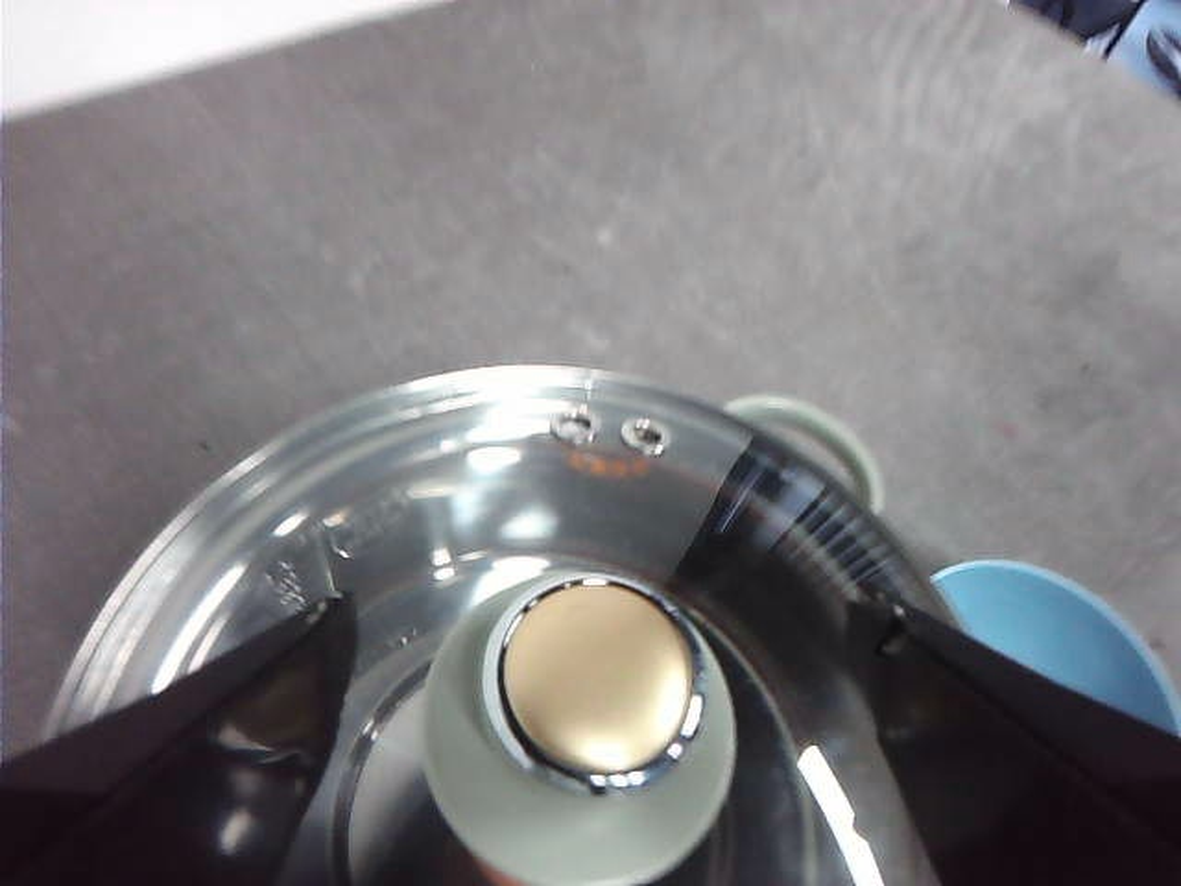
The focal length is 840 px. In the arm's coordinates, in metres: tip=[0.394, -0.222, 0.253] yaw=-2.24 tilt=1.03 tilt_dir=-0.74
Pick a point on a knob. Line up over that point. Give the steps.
Knob: pixel (600, 685)
Going straight down, the gripper lands at: (577, 720)
Error right in the picture ≈ 0.006 m
Error up in the picture ≈ 0.007 m
Picture right, in the arm's axes = (cos(yaw), sin(yaw)) = (cos(-2.24), sin(-2.24)) = (-0.620, -0.784)
Picture up, in the arm's axes = (-sin(yaw), cos(yaw)) = (0.784, -0.620)
Move = error right × picture right + error up × picture up = 0.006 × (-0.620, -0.784) + 0.007 × (0.784, -0.620) = (0.002, -0.009) m
New position = tip + move = (0.394, -0.222) + (0.002, -0.009) = (0.396, -0.231) m
Distance to move = √(0.002² + (-0.009)²) = 0.009 m
Lined up already (within 0.02 m)? 0.009 < 0.02, so yes
